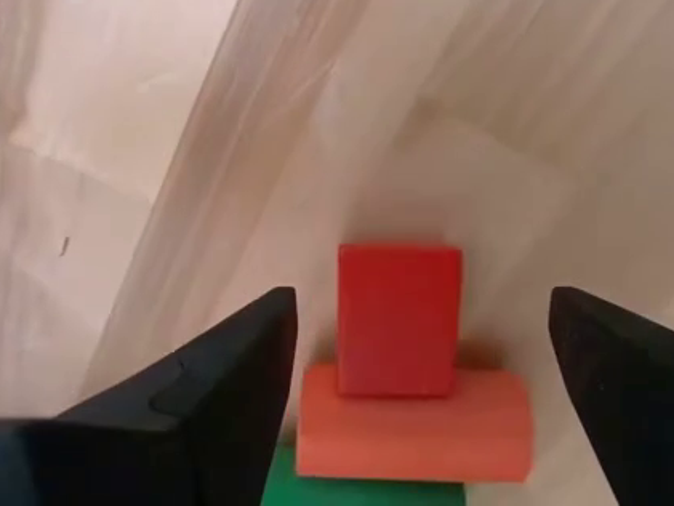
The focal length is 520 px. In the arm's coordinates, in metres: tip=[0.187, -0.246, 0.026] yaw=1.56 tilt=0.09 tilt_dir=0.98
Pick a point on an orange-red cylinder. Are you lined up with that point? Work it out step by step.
Orange-red cylinder: pixel (415, 425)
Where the gripper would land: (411, 290)
Gap right in the picture: about 0.001 m
Gap up in the picture: about -0.035 m
Picture right, in the arm's axes = (cos(yaw), sin(yaw)) = (cos(1.56), sin(1.56)) = (0.011, 1.000)
Picture up, in the arm's axes = (-sin(yaw), cos(yaw)) = (-1.000, 0.011)
Move = gap right * picture right + gap up * picture up = 0.001 * (0.011, 1.000) + (-0.035) * (-1.000, 0.011) = (0.035, 0.001) m
Target = tip + move = (0.187, -0.246) + (0.035, 0.001) = (0.222, -0.245) m
Distance to move = sqrt(0.035^2 + 0.001^2) = 0.035 m
Lined up (within 0.02 m)? 0.035 >= 0.02, so no
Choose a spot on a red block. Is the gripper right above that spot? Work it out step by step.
Red block: pixel (399, 319)
Where the gripper would land: (411, 290)
Gap right in the picture: about -0.003 m
Gap up in the picture: about -0.008 m
Picture right, in the arm's axes = (cos(yaw), sin(yaw)) = (cos(1.56), sin(1.56)) = (0.011, 1.000)
Picture up, in the arm's axes = (-sin(yaw), cos(yaw)) = (-1.000, 0.011)
Move = gap right * picture right + gap up * picture up = -0.003 * (0.011, 1.000) + (-0.008) * (-1.000, 0.011) = (0.008, -0.003) m
Target = tip + move = (0.187, -0.246) + (0.008, -0.003) = (0.195, -0.249) m
Distance to move = sqrt(0.008^2 + (-0.003)^2) = 0.009 m
Lined up (within 0.02 m)? 0.009 < 0.02, so yes
